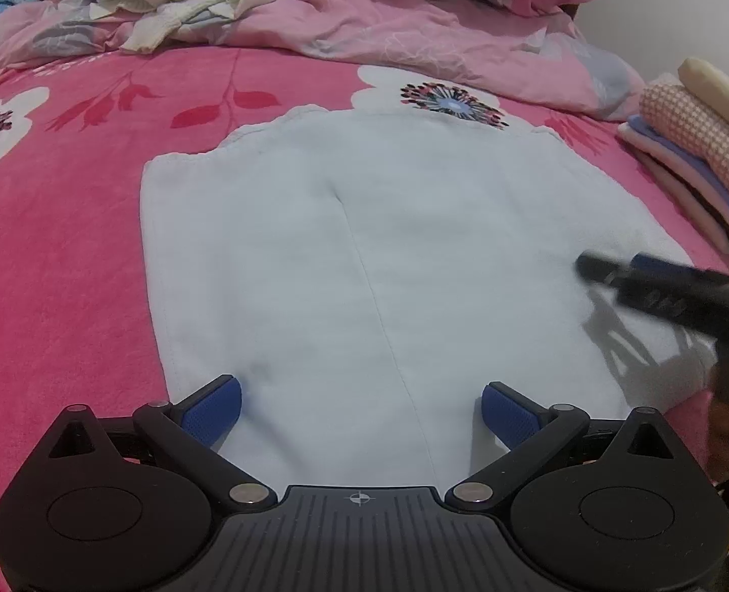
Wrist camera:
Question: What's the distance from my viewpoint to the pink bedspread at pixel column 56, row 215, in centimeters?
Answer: 18.9 cm

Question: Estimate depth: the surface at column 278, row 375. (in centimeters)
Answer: 14.0 cm

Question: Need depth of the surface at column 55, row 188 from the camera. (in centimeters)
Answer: 20.6 cm

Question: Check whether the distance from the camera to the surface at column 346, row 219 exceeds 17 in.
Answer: no

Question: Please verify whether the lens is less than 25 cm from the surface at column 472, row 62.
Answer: no

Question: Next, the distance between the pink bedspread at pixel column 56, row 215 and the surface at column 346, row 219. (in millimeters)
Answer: 200 mm

